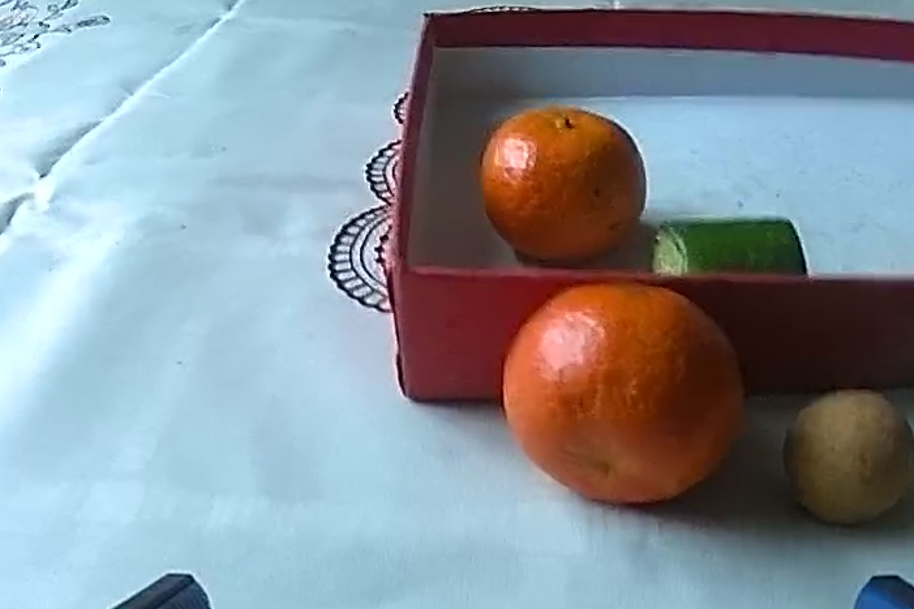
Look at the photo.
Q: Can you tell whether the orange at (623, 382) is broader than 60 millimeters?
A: No
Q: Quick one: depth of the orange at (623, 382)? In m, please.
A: Roughly 0.170 meters
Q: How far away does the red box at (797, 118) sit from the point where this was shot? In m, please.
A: Roughly 0.349 meters
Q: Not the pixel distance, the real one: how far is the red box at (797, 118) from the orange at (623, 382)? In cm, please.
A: Roughly 21.7 centimeters
